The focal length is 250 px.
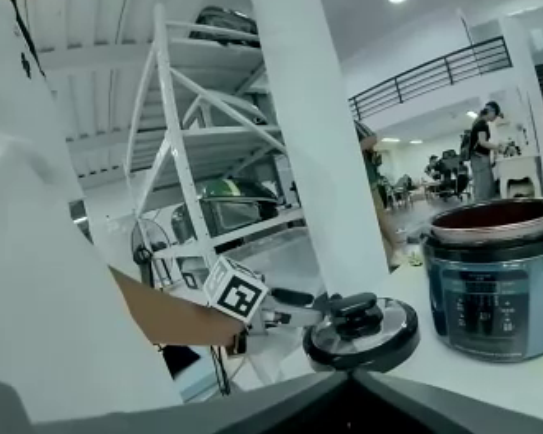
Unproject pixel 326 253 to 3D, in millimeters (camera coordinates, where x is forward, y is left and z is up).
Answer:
(1071, -236, -161)

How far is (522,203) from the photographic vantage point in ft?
0.92

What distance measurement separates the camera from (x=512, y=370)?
19.8cm

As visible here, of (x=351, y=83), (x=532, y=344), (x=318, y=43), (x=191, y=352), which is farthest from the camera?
(x=351, y=83)

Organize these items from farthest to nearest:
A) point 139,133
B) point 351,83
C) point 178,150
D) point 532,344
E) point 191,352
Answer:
point 351,83 > point 139,133 > point 178,150 > point 191,352 > point 532,344

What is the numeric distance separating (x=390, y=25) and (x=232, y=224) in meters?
7.13

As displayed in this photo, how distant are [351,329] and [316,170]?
0.76 meters

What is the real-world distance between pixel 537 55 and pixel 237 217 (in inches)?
280.25

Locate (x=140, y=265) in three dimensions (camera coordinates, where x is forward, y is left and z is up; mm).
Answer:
(2378, 1258, -422)

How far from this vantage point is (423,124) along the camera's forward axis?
18.696 feet

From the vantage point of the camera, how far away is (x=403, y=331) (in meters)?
0.35

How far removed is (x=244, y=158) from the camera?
5.664ft

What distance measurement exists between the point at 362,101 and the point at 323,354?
7.59 m

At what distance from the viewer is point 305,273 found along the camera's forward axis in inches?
47.82

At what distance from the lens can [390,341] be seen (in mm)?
337

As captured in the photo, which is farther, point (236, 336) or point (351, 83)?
point (351, 83)

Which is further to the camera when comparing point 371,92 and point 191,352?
point 371,92

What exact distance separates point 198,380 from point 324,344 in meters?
0.47

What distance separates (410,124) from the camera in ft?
19.51

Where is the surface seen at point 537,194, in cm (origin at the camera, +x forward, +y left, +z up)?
(150.3, -244.9, 32.4)

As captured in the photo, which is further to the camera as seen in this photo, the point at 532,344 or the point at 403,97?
the point at 403,97

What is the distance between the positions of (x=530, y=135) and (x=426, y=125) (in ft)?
14.59

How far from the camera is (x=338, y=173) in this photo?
1036 mm
